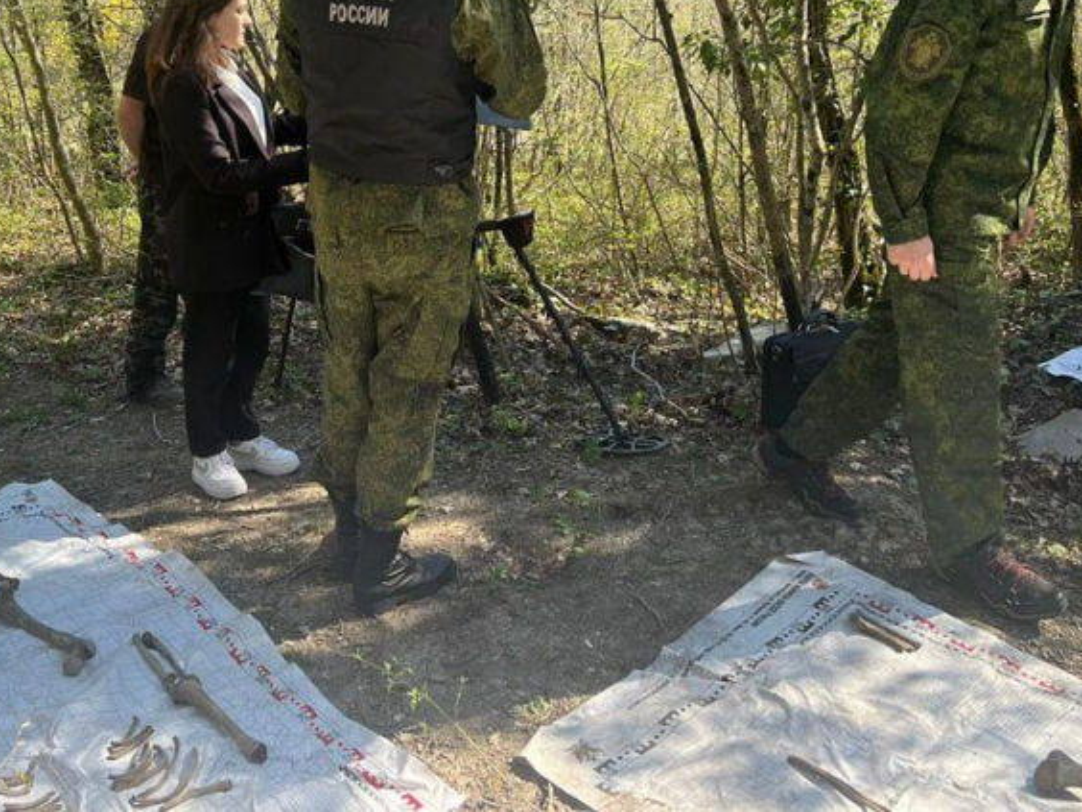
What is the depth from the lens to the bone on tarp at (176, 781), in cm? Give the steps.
Opposite edges: (132, 808), (198, 752)
Physical size parallel to the image plane: about 18.6 cm
Size in pixels = sqrt((198 - 132)^2 + (808 - 752)^2) = 87 px
Focal length: about 1170 px
Depth = focal length * physical size / size in pixels = 1170 * 18.6 / 87 = 250.1 cm
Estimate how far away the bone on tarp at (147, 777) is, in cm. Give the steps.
Opposite edges: (111, 775), (179, 775)
Physical size parallel to the image plane: about 15.0 cm
Size in pixels = 179 - 111 = 68 px
Depth = focal length * physical size / size in pixels = 1170 * 15.0 / 68 = 258.1 cm
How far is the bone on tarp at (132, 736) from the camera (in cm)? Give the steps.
Opposite edges: (146, 723), (110, 761)
Physical size parallel to the image plane: about 12.1 cm
Size in pixels = sqrt((146 - 110)^2 + (761 - 723)^2) = 52 px
Depth = focal length * physical size / size in pixels = 1170 * 12.1 / 52 = 272.2 cm
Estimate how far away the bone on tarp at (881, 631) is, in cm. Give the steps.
Opposite edges: (851, 616), (917, 650)
Physical size parallel to the image plane: about 19.2 cm
Size in pixels = sqrt((917 - 851)^2 + (650 - 616)^2) = 74 px
Depth = focal length * physical size / size in pixels = 1170 * 19.2 / 74 = 303.6 cm
